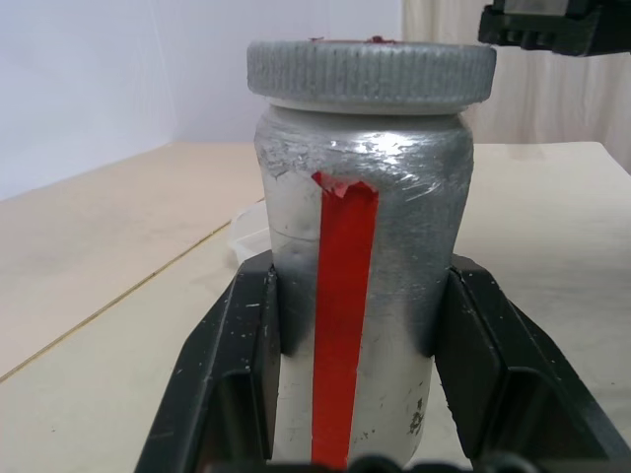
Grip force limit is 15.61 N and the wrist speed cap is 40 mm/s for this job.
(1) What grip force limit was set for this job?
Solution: 15.61 N
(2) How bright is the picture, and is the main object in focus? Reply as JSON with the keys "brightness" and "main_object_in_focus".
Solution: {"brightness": "bright", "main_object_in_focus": true}
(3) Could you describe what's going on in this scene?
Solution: Two black gripper fingers are on either side of a silvery container with a ribbed lid and a red strip down its front. Behind it is a pale tabletop with a white object partly hidden from view. A plain pale wall and a light curtain-like surface fill the background, and part of something black shows at the top right.
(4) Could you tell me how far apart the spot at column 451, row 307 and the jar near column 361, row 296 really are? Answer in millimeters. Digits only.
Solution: 21
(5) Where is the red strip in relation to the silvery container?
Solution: The red strip is stuck on the front of the silvery container, running down its side.
